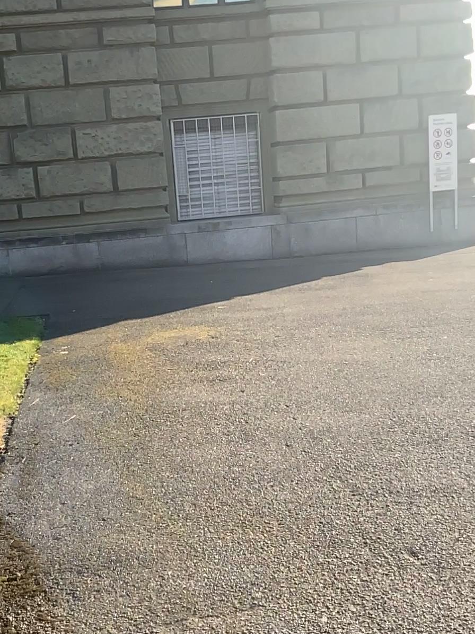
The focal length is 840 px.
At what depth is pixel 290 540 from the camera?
3200mm

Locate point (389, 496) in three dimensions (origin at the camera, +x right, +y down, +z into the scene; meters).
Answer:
(0.63, 0.75, 3.53)

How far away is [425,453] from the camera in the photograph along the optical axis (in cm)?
396

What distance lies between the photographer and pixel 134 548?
320 centimetres

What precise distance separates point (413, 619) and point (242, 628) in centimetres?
53

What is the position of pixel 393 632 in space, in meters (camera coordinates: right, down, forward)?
(0.48, 0.96, 2.58)

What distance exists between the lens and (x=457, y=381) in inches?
196

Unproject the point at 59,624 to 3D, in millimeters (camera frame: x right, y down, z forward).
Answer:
(-582, 1007, 2698)

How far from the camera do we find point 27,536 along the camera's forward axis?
10.9 feet

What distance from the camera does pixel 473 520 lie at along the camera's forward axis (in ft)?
10.7

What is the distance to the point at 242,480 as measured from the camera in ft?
12.4

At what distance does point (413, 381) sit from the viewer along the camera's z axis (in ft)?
16.5

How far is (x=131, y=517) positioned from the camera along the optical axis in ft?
11.4
